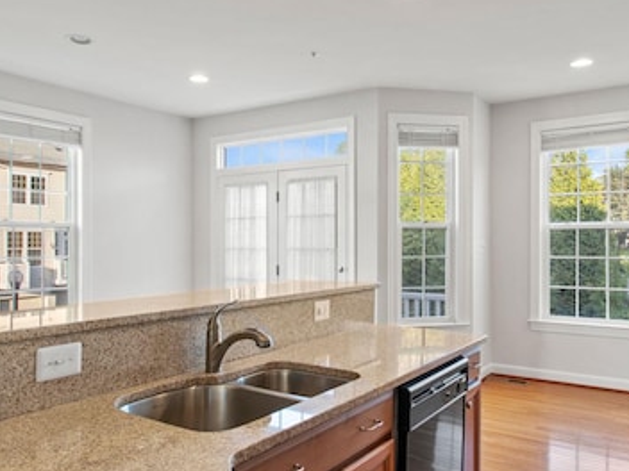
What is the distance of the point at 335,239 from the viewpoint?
538cm

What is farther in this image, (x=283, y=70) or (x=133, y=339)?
(x=283, y=70)

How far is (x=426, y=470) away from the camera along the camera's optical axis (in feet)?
6.97

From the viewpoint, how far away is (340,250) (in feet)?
17.5

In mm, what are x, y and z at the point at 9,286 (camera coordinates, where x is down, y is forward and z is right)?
(428, 4729, -2543)

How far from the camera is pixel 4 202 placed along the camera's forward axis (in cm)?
469

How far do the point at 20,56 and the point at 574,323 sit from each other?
5148 mm

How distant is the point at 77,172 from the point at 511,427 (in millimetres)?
4266

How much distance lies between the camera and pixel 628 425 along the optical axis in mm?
4086

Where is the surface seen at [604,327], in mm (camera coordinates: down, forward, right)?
(828, 5089, 2599)

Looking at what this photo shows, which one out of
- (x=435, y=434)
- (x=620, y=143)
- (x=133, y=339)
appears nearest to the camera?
(x=133, y=339)

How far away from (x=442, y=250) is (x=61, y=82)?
3.69 meters

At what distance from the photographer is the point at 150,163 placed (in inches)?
234

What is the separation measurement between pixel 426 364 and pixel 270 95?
3.78m

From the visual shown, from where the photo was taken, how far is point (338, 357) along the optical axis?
2272 mm

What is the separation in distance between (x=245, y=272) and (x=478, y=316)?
2410 millimetres

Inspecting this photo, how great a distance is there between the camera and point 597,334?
16.7 feet

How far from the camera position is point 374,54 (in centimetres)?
420

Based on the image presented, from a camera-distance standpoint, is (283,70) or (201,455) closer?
(201,455)

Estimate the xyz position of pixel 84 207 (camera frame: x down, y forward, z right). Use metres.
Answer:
(-0.25, 5.23, -2.11)

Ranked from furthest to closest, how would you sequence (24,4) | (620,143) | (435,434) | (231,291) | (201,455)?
(620,143) → (24,4) → (231,291) → (435,434) → (201,455)

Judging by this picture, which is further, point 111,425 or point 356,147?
point 356,147

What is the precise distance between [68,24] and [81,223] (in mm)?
2121
